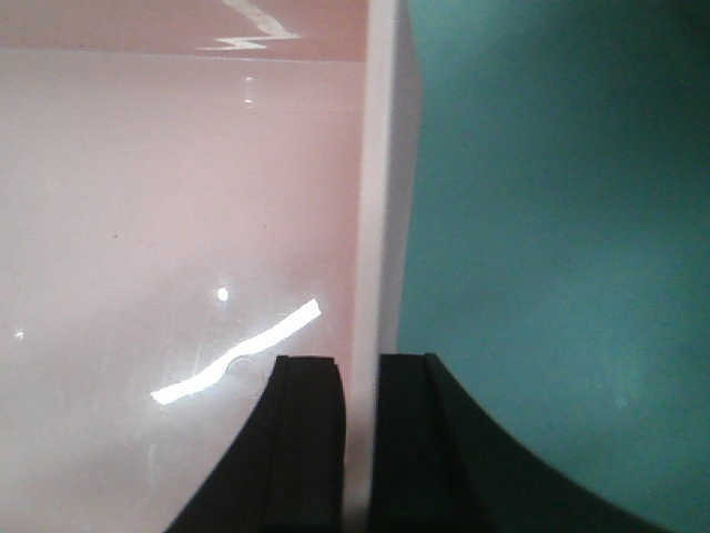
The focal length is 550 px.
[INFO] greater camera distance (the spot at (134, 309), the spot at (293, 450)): the spot at (134, 309)
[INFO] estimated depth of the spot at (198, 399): 21 cm
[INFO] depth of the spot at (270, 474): 8 cm
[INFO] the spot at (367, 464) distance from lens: 8 cm
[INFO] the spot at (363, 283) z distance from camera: 12 cm
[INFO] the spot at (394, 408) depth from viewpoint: 9 cm
